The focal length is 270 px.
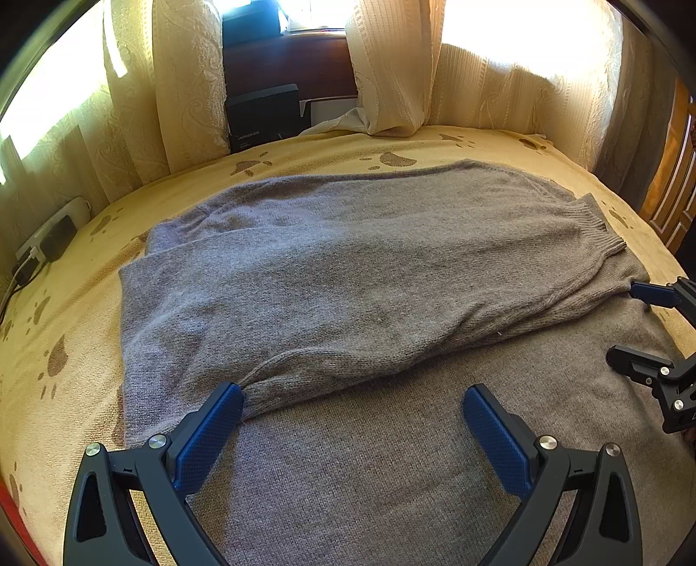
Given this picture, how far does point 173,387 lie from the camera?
101mm

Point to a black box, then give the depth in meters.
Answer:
(261, 118), 0.279 meters

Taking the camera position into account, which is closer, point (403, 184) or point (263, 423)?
point (263, 423)

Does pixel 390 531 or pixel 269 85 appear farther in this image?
pixel 269 85

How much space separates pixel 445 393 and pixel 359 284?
0.226 ft

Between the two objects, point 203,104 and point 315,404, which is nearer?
point 315,404

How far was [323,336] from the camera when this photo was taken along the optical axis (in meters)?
0.118

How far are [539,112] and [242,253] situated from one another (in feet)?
2.157

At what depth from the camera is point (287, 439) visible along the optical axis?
10.1 cm

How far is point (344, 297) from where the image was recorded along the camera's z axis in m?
0.133

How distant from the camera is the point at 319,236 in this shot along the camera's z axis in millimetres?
154

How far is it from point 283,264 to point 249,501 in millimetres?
118

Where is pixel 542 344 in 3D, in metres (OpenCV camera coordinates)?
(0.107, 0.022, 0.121)

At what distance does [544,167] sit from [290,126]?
397mm

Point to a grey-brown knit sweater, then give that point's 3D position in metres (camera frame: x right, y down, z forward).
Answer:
(348, 279), at (-0.002, -0.014, 0.139)

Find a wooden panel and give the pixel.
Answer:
(678, 176)

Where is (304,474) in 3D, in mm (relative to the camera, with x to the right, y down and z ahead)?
(-19, 68, 91)

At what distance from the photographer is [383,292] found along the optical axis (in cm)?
13.5

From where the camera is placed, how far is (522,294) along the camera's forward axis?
0.422ft

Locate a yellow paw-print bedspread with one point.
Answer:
[65, 348]

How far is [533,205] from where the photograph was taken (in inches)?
7.72
